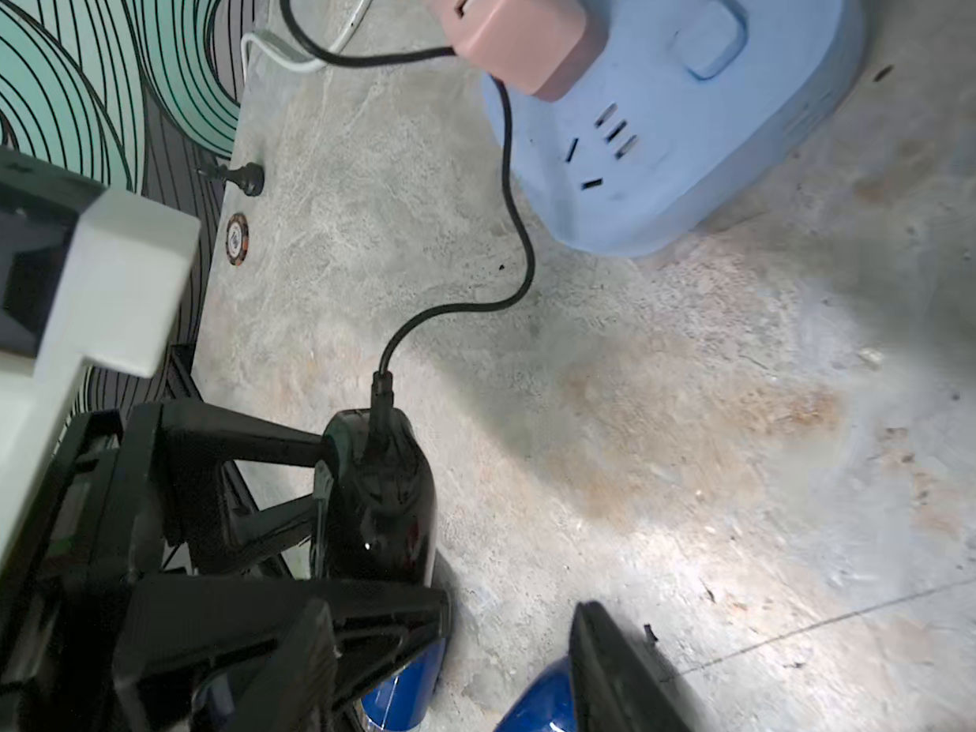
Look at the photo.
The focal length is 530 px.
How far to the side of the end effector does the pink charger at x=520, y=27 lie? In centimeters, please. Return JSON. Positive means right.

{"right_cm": 2.0}

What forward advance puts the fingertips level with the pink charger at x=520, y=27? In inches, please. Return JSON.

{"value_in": 3.8}

